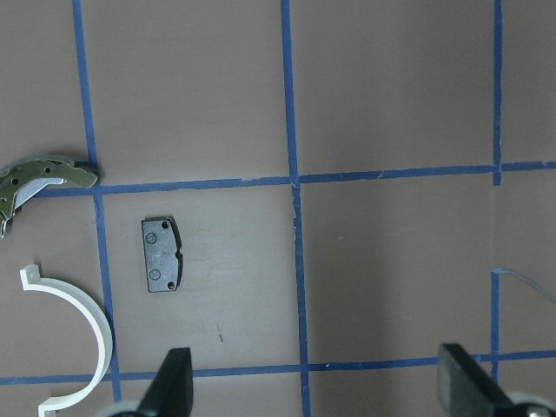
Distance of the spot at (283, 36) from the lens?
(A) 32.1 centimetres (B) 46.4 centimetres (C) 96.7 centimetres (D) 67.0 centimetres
B
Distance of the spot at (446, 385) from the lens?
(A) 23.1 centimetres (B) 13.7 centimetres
B
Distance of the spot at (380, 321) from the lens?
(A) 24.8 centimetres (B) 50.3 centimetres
B
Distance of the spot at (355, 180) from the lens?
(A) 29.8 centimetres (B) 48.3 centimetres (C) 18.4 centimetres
B
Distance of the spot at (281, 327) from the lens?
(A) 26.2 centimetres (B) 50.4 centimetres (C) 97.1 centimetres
B
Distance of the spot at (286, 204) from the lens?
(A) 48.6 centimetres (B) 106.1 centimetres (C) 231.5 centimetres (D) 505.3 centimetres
A
